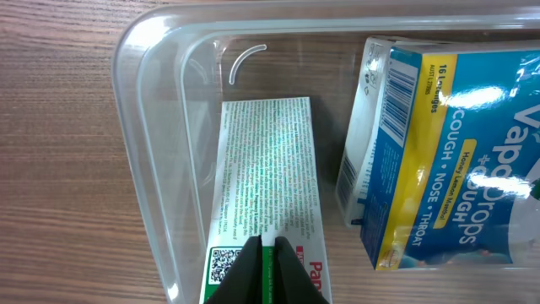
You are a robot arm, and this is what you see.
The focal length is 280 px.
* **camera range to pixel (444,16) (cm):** 15.5
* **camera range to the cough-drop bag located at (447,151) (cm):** 11.0
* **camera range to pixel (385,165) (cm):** 12.5
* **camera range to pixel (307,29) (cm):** 15.8
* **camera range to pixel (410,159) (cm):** 11.2
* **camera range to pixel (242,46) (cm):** 16.2
